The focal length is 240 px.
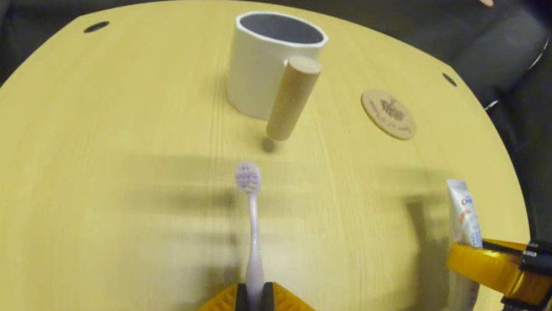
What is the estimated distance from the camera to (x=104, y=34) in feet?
0.970

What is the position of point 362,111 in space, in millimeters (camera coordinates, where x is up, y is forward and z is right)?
(68, 296, 114)

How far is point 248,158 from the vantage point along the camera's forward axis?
8.25 inches

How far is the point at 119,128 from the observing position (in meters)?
0.196

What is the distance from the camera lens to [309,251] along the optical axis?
0.571 feet

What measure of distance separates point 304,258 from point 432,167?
239 millimetres

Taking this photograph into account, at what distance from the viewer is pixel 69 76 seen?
225mm

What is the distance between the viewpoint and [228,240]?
16.4cm

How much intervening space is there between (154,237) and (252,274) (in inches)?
3.25

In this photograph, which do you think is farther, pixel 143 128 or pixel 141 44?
pixel 141 44

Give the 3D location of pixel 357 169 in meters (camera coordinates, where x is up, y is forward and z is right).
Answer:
(-0.014, 0.235, 0.085)

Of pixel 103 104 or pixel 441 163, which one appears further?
pixel 441 163

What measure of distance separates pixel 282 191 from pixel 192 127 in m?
0.108

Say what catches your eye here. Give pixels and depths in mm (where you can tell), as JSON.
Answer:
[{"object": "toothbrush", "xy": [251, 237]}, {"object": "table", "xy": [70, 200], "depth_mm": 144}, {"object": "cup", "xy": [264, 70], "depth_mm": 188}]

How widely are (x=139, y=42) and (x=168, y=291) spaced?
0.377m

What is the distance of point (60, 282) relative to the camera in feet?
0.335

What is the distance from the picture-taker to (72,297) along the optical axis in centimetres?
9.9

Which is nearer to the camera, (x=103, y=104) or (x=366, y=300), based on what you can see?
(x=366, y=300)
